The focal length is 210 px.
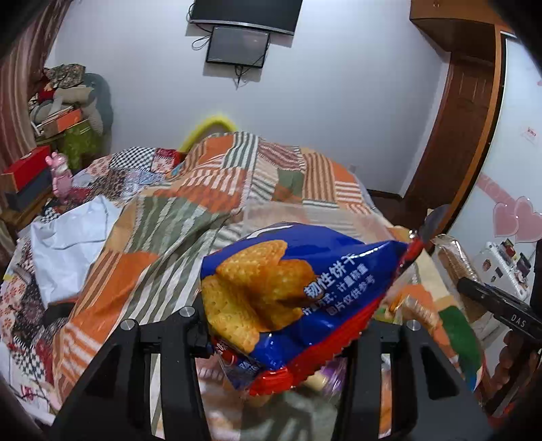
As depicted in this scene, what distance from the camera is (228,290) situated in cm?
7.0

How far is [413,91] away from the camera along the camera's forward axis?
140.3 cm

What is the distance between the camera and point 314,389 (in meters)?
0.140

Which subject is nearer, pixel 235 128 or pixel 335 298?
pixel 335 298

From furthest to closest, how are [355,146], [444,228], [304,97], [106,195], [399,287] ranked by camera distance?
[355,146] → [304,97] → [444,228] → [106,195] → [399,287]

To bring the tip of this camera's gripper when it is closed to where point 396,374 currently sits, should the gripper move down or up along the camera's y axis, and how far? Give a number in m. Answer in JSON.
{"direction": "down", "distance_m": 0.024}

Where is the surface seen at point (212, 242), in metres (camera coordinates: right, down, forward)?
(-0.098, 0.038, 0.336)

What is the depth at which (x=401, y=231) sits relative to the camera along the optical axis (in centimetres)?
46.6

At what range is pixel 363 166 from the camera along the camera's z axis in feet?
6.194

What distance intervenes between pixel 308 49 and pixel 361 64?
48.3cm

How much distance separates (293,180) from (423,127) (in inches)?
81.33

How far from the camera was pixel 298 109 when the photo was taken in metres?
1.448

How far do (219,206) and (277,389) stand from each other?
0.364 m

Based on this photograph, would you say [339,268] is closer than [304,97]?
Yes

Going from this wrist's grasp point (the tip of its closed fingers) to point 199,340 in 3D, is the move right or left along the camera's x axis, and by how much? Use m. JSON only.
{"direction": "left", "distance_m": 0.028}

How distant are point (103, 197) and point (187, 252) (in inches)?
20.28

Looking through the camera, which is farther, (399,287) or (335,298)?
(399,287)

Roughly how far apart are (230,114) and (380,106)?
4.334ft

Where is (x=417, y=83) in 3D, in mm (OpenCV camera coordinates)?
(1447, -1347, 1346)

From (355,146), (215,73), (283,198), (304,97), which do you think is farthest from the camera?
(355,146)

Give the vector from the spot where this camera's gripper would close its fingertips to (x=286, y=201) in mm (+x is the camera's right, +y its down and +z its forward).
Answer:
(46, -89, 515)

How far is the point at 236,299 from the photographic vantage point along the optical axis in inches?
2.70

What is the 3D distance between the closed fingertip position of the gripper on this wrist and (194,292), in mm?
179

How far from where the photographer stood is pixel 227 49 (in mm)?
1007

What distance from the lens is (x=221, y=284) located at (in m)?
0.072

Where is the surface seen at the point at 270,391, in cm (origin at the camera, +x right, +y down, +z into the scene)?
(-0.1, 6.7, 6.1)

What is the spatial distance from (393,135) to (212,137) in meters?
1.796
